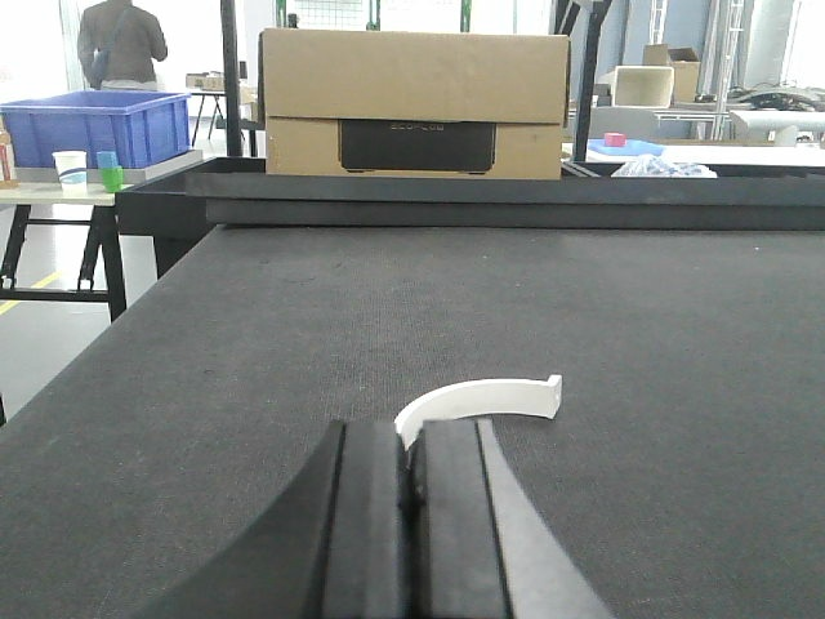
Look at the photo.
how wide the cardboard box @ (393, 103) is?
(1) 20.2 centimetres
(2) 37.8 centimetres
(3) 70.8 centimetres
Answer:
1
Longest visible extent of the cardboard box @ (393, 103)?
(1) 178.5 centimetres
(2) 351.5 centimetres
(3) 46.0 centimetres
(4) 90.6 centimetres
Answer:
3
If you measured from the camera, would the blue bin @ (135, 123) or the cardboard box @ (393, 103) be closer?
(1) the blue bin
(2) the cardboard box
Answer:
2
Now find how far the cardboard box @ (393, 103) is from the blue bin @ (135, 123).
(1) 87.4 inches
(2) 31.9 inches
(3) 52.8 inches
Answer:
2
